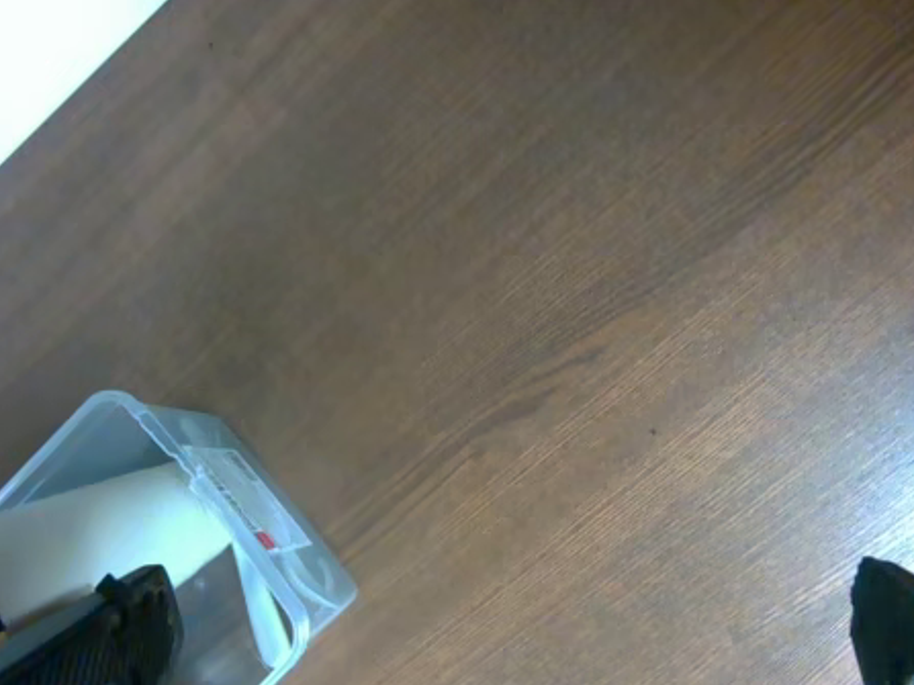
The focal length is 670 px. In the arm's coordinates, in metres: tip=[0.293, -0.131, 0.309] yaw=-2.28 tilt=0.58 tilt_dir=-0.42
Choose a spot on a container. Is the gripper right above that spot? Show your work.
Container: at (254, 647)
Going straight down, the gripper lands at: (595, 481)
Offset right in the picture: about -0.223 m
Offset up in the picture: about -0.113 m
Picture right, in the arm's axes = (cos(yaw), sin(yaw)) = (cos(-2.28), sin(-2.28)) = (-0.651, -0.759)
Picture up, in the arm's axes = (-sin(yaw), cos(yaw)) = (0.759, -0.651)
Move = offset right * picture right + offset up * picture up = -0.223 * (-0.651, -0.759) + (-0.113) * (0.759, -0.651) = (0.059, 0.243) m
Goal = tip + move = (0.293, -0.131) + (0.059, 0.243) = (0.352, 0.112) m
Distance to move = sqrt(0.059^2 + 0.243^2) = 0.250 m
Lined up (within 0.02 m)? 0.250 >= 0.02, so no
